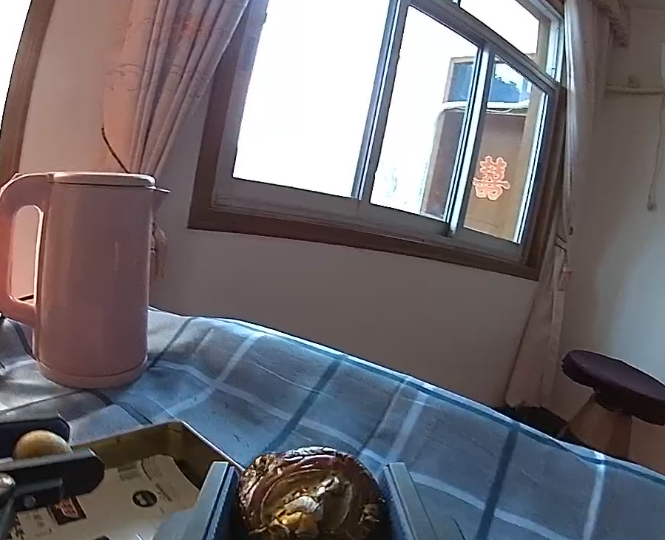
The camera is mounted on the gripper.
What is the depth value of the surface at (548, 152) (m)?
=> 2.15
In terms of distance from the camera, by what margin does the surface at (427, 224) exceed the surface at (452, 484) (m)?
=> 1.46
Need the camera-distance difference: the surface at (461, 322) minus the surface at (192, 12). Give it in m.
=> 1.03
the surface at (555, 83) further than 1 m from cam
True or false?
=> true
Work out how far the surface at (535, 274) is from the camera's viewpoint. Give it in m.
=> 2.24
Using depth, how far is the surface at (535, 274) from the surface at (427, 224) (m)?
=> 0.83
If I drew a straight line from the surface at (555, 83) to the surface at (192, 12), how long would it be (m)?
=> 1.88
